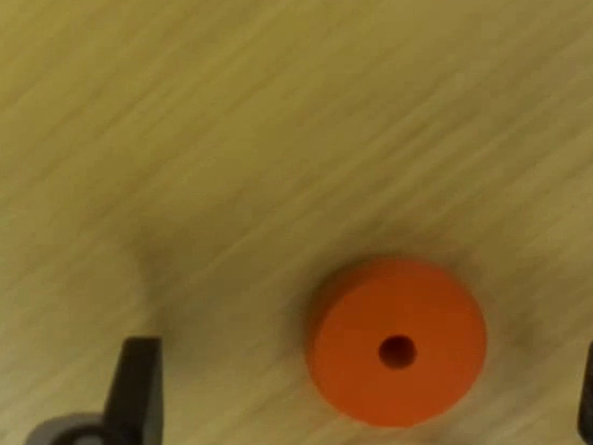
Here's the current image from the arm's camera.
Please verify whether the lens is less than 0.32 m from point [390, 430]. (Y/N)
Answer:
Y
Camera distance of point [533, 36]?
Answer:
about 0.155 m
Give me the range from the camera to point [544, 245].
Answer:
about 0.168 m
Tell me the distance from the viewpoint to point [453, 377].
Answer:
about 0.165 m
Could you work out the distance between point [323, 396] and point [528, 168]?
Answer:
about 0.064 m
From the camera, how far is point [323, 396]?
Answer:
about 0.173 m
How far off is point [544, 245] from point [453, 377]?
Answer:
about 0.033 m
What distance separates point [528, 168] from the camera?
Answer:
about 0.163 m
